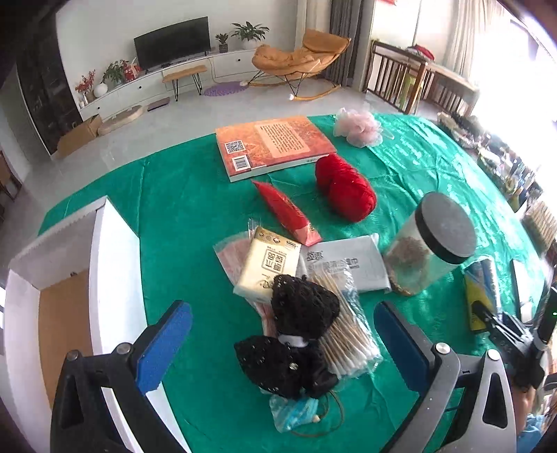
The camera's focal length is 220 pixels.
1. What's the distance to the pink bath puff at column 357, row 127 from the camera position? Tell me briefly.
Roughly 0.380 metres.
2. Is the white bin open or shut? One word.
Open
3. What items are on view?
Packets, a black plush toy, a red plush item, a can, a cardboard box, a white bin, furniture
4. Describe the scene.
A gripper reaches over a table with a shiny green covering, where a black plush toy lies among a pile of packets. A red plush item, a metallic can and an orange-brown box are also on the table, with an open white bin at the left. Behind is a living room with a TV, a long white cabinet, plants and a tan lounge chair.
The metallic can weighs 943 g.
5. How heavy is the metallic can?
943 g
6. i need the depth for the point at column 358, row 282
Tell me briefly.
Approximately 0.232 metres.
